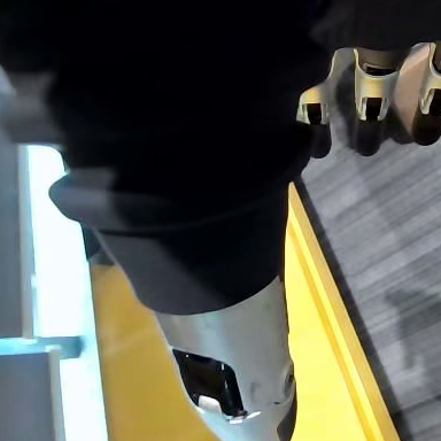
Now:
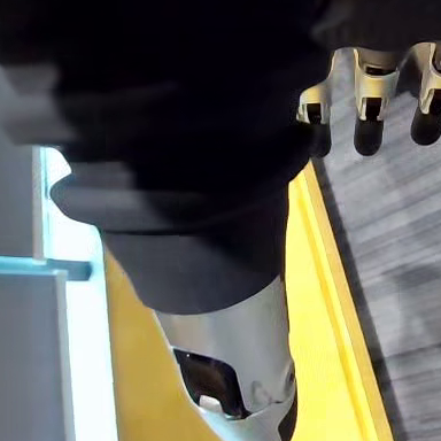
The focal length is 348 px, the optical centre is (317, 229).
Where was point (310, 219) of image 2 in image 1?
[311, 271]
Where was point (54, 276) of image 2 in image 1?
[46, 352]
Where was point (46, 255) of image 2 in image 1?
[36, 333]
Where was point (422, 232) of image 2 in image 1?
[422, 271]
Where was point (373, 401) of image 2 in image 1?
out of view
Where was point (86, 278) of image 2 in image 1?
[77, 355]
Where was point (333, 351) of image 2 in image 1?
[349, 410]
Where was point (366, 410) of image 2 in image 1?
out of view
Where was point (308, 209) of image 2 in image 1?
[307, 261]
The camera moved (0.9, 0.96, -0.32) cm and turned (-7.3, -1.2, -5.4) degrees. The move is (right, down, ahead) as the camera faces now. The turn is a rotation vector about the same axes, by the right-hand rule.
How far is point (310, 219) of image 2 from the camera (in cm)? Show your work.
In image 1: (311, 271)
Lens distortion: small
With the camera's turn undone = (311, 271) rotated by (7.3, 1.2, 5.4) degrees = (316, 226)
Shift in y = 226 − 219 = 7 px, too small to triangulate
Depth ≈ 50.3 cm
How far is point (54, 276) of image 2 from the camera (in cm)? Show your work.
In image 1: (46, 352)
Lens distortion: small
With the camera's turn undone = (46, 352) rotated by (7.3, 1.2, 5.4) degrees = (58, 278)
Shift in x = 58 − 54 = 4 px, too small to triangulate
Depth ≈ 88.3 cm
